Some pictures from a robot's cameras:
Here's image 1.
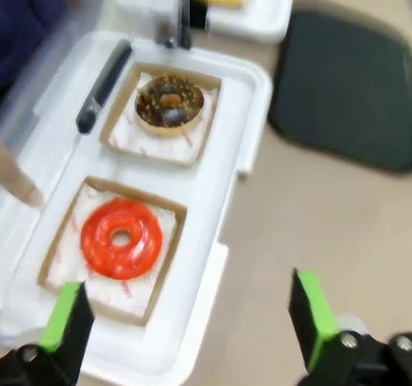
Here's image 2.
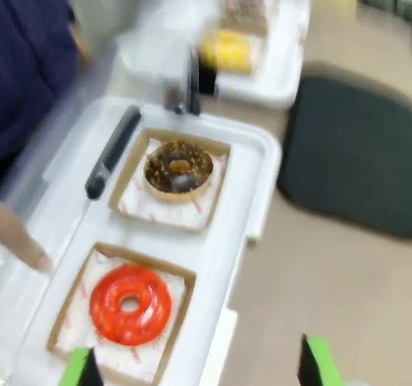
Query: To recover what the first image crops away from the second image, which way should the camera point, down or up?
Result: up
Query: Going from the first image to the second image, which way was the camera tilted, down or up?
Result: up
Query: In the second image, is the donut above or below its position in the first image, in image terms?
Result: below
